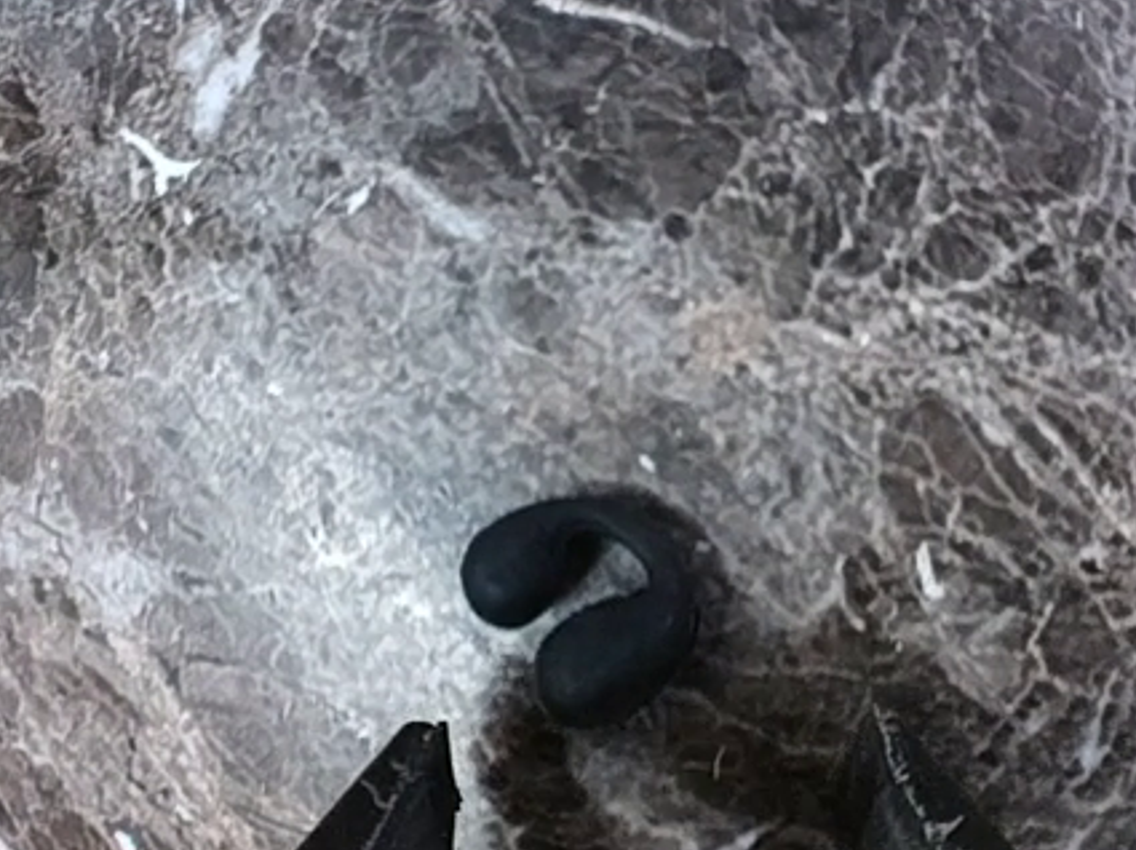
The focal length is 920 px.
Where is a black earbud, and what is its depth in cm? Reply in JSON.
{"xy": [624, 648], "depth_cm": 9.3}
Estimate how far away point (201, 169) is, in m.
0.122
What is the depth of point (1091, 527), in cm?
9.6
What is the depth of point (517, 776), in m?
0.102
